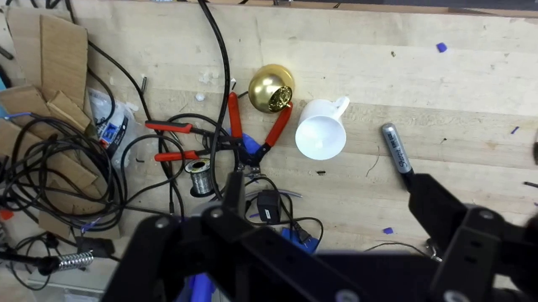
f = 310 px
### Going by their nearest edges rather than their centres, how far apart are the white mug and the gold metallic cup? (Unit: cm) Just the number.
2.3

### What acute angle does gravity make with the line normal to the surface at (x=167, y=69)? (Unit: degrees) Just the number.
0

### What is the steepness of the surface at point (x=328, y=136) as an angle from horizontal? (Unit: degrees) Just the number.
0

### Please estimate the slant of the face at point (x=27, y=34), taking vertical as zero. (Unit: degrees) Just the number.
88

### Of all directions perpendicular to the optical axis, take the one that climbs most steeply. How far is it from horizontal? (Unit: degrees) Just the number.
29

